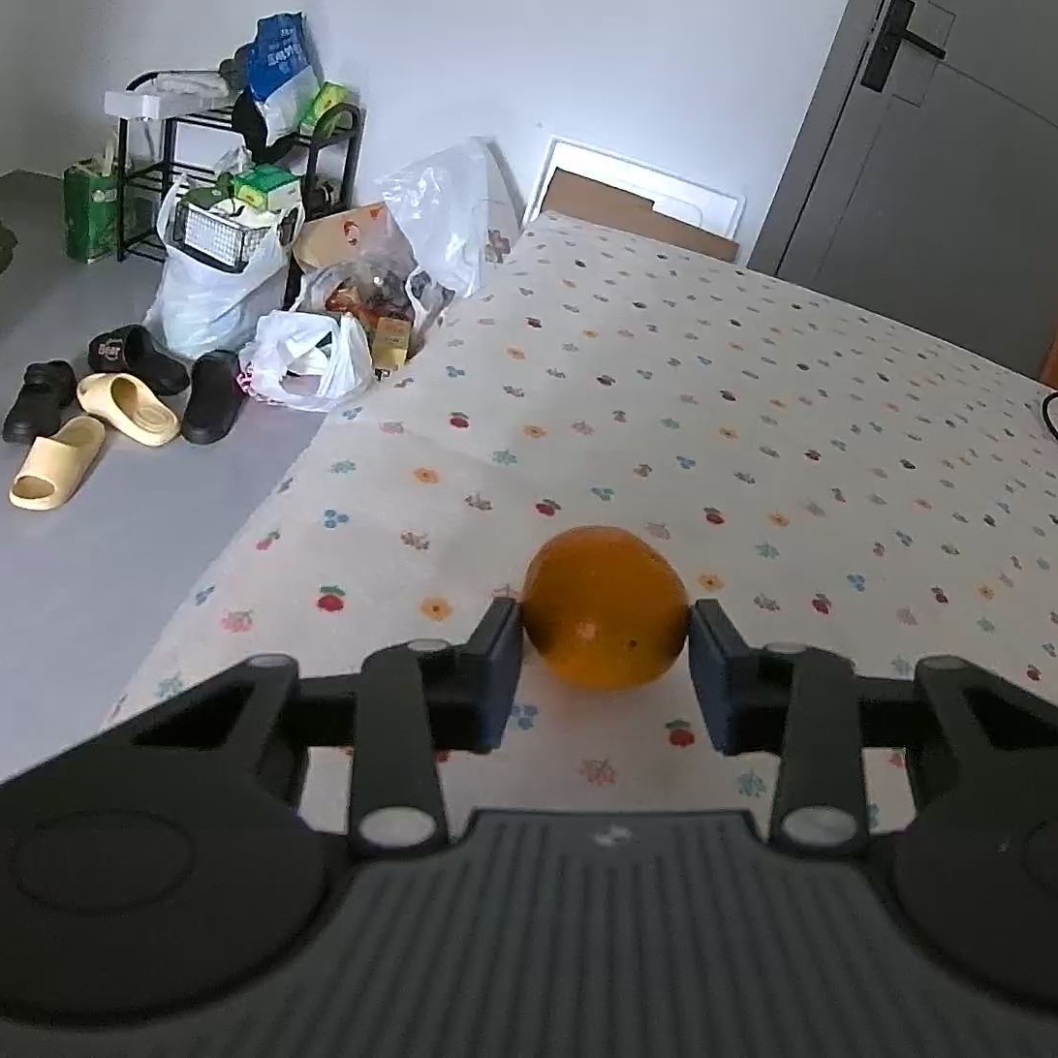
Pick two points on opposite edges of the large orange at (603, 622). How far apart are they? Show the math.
Physical size ≈ 3.3 cm
Endpoints: (600, 688), (608, 527)
Size in the image = sqrt((608 - 600)^2 + (688 - 527)^2) = 161 px
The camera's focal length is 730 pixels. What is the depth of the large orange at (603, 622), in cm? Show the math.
Distance from the camera = focal length * physical size / size in the image = 730 * 3.3 / 161 = 15.0 cm
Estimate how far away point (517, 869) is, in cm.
5.4
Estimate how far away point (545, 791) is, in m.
0.143
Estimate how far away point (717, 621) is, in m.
0.130
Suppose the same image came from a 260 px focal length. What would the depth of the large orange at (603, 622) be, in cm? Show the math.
Distance from the camera = focal length * physical size / size in the image = 260 * 3.3 / 161 = 5.3 cm
